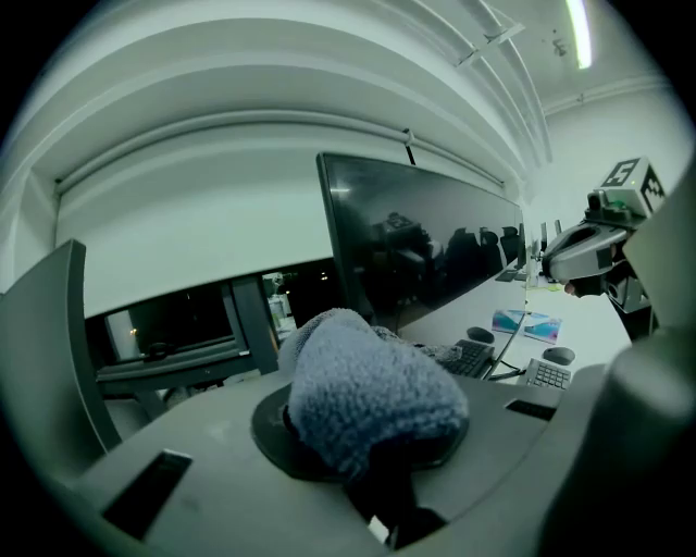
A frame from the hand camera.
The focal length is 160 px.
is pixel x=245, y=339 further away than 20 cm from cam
Yes

